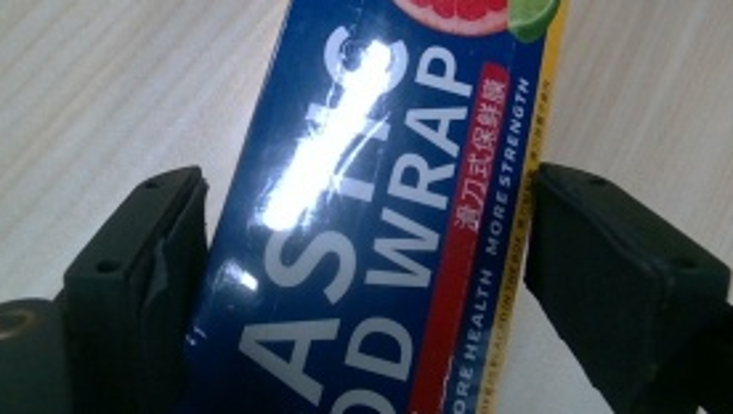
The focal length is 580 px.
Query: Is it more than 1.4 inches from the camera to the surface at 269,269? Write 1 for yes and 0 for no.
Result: 1
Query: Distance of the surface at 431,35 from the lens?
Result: 4 inches
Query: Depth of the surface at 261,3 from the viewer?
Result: 6 inches
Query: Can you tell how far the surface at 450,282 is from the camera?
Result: 3 inches
